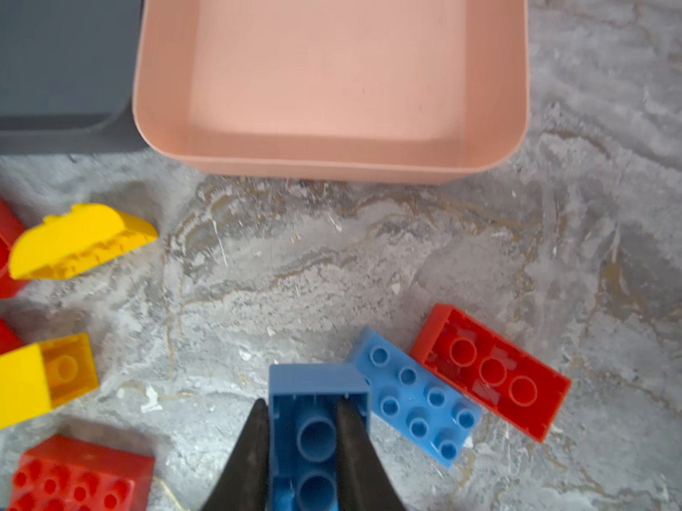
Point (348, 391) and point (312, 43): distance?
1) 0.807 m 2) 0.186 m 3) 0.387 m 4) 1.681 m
2
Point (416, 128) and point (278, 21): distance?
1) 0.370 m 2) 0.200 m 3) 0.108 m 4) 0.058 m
3
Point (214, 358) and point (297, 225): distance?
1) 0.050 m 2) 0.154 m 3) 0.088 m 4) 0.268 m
3
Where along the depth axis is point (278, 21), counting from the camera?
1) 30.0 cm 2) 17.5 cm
2
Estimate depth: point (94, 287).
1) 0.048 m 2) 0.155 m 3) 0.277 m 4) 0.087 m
2
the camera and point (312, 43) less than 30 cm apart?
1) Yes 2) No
1
